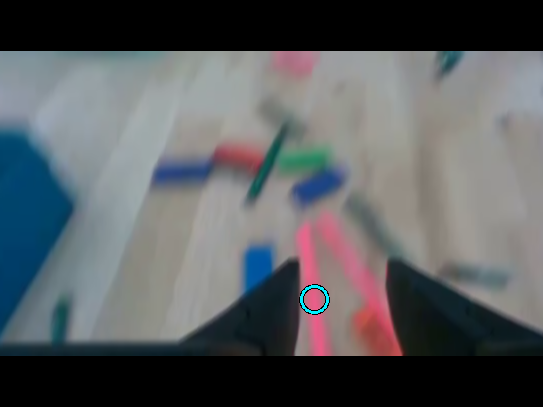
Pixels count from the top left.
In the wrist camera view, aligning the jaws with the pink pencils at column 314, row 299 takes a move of 11 millimeters to the left and 81 millimeters down.
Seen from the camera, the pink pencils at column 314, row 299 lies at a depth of 238 millimeters.
